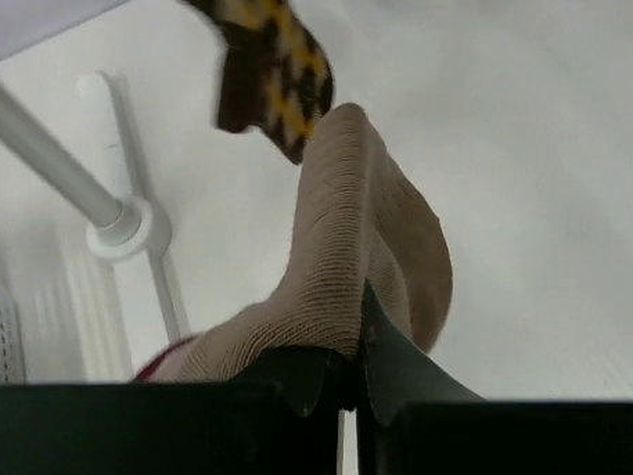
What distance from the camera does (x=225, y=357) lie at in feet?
0.317

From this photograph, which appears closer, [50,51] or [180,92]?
[180,92]

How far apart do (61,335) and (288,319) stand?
374 millimetres

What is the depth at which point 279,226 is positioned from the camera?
417 mm

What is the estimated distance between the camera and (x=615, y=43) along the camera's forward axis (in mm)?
418

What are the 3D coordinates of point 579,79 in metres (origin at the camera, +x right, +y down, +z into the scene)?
(0.207, -0.124, 0.411)

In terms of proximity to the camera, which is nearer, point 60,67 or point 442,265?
point 442,265

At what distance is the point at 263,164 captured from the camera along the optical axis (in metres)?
0.448

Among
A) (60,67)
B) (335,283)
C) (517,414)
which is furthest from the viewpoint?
(60,67)

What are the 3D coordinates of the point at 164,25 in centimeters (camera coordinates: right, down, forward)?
(-15.9, -22.1, 56.3)

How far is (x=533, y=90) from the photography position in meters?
0.417

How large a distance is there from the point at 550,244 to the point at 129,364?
30.6 cm

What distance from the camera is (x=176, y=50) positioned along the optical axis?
54.1 cm

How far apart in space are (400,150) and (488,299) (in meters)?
0.138

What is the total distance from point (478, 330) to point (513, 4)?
299 mm

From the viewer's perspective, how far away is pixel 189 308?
15.91 inches

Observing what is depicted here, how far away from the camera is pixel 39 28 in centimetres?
61.7
